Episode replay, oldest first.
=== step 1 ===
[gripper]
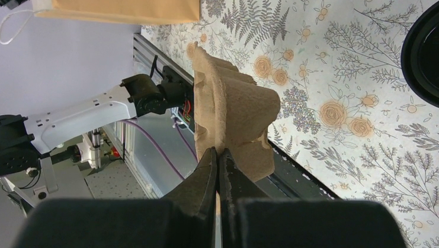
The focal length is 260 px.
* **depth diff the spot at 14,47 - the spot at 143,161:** -35cm
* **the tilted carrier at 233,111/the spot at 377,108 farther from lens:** the spot at 377,108
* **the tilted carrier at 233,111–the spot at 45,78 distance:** 77cm
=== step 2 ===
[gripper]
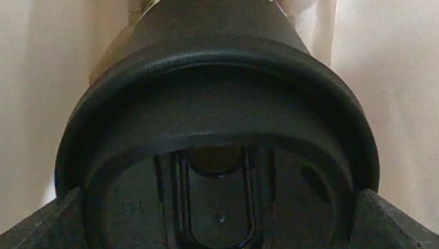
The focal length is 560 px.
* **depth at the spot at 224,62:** 14cm
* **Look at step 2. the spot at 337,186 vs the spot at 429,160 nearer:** the spot at 337,186
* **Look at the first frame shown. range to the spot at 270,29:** 42cm
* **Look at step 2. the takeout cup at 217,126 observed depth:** 12cm
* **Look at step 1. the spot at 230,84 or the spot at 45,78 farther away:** the spot at 45,78
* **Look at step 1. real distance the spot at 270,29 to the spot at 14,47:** 63cm
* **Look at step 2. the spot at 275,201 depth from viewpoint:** 14cm
